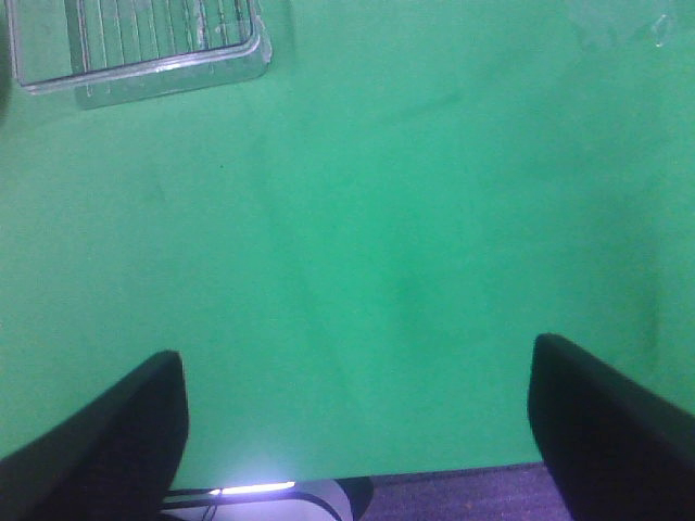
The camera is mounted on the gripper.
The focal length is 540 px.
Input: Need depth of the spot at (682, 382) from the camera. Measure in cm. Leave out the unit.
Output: 29.5
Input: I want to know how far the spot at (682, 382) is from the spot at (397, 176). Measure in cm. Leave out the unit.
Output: 19.1
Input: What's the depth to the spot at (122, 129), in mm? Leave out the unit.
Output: 332
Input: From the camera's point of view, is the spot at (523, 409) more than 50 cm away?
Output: no
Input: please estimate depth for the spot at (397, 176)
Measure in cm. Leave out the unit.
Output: 31.8
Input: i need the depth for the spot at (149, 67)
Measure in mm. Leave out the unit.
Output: 291
